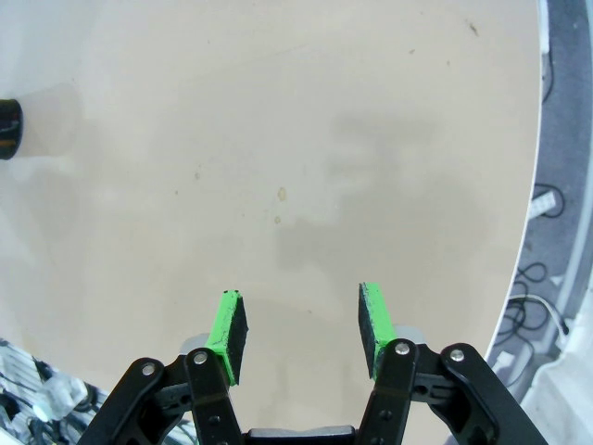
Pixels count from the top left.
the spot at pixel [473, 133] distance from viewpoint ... 254 millimeters.
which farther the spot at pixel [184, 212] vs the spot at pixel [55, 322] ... The spot at pixel [55, 322].
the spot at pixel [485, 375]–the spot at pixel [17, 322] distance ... 569 millimeters.
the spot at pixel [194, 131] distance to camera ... 280 millimeters.
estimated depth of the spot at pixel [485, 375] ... 87 millimeters.
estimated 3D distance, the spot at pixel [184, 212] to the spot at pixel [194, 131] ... 75 millimeters.
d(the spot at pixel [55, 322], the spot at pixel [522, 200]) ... 559 millimeters.
